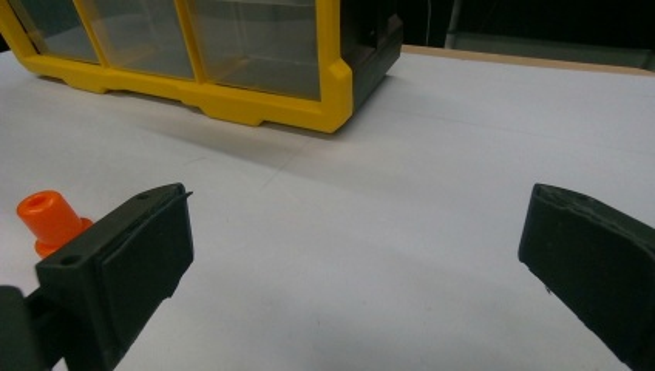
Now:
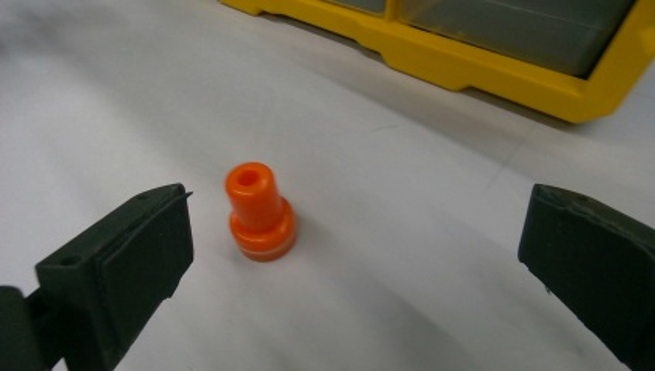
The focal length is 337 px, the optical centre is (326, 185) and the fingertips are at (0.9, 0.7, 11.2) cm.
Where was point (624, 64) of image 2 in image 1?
[331, 87]
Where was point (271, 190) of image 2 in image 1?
[60, 207]
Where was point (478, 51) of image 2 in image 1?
[261, 95]
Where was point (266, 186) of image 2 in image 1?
[53, 204]
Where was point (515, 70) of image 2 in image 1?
[282, 103]
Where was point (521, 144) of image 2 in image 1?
[296, 154]
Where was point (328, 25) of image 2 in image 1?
[158, 92]
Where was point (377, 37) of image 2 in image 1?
[193, 96]
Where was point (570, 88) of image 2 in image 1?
[316, 109]
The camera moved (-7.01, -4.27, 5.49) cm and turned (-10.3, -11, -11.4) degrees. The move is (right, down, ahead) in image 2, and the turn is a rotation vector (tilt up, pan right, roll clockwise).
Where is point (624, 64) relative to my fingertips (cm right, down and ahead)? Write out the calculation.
Match in image 1: (331, 87)
Lens distortion: small
Without the rotation = (331, 87) rotated by (10.3, 11, 11.4) degrees = (427, 23)
Parallax in x = 427 − 624 = -197 px
Pixels from centre = 427 − 326 = 101 px
Depth = (focal length × move right − pixels from centre × move ahead) ÷ parallax = (337 × (-7.01) − 101 × 5.49) ÷ (-197) = (-2362.37 − 554.49) ÷ (-197) = -2916.86 ÷ (-197) = 14.8 cm
Right of the camera = (x − centre x) × depth ÷ focal length = (624 − 326) × 14.8 ÷ 337 = 13.1 cm
Down from the camera = (y − centre y) × depth ÷ focal length = (64 − 185) × 14.8 ÷ 337 = -5.3 cm
From the fingertips = (right, down, depth) − fingertips = (13.1, -5.3, 14.8) − (0.9, 0.7, 11.2) = (12.2, -6.0, 3.6) cm
Would closing now pinch that exact spot? no
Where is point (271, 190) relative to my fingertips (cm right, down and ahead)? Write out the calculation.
Match in image 1: (60, 207)
Lens distortion: small
Without the rotation = (60, 207) rotated by (10.3, 11, 11.4) degrees = (155, 106)
Parallax in x = 155 − 271 = -116 px
Pixels from centre = 155 − 326 = -171 px
Depth = (focal length × move right − pixels from centre × move ahead) ÷ parallax = (337 × (-7.01) − (-171) × 5.49) ÷ (-116) = (-2362.37 − (-938.79)) ÷ (-116) = -1423.58 ÷ (-116) = 12.3 cm
Right of the camera = (x − centre x) × depth ÷ focal length = (271 − 326) × 12.3 ÷ 337 = -2.0 cm
Down from the camera = (y − centre y) × depth ÷ focal length = (190 − 185) × 12.3 ÷ 337 = 0.2 cm
From the fingertips = (right, down, depth) − fingertips = (-2.0, 0.2, 12.3) − (0.9, 0.7, 11.2) = (-2.9, -0.5, 1.1) cm
Would closing now pinch that exact spot? maybe
